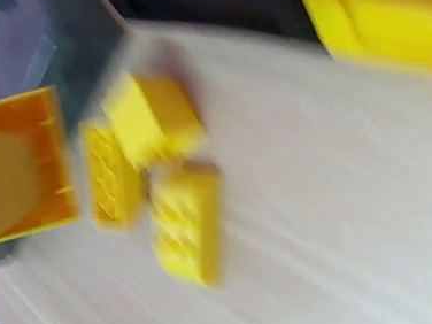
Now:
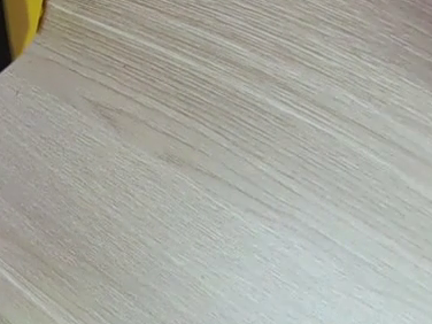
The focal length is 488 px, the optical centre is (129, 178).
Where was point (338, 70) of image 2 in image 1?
[363, 255]
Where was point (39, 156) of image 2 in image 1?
[141, 301]
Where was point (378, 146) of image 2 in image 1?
[393, 313]
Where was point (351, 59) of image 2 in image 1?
[373, 245]
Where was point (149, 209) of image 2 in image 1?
out of view
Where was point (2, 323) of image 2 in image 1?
out of view
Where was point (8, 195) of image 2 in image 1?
out of view
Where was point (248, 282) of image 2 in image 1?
out of view
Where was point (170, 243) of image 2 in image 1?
out of view
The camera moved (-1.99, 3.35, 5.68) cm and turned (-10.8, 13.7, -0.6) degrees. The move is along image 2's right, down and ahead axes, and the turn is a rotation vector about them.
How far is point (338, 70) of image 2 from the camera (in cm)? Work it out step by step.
Match in image 1: (363, 255)
Lens distortion: too large to triangulate
Estimated depth ≈ 15.5 cm
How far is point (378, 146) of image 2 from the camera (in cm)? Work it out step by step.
Match in image 1: (393, 313)
Lens distortion: too large to triangulate
Estimated depth ≈ 15.2 cm
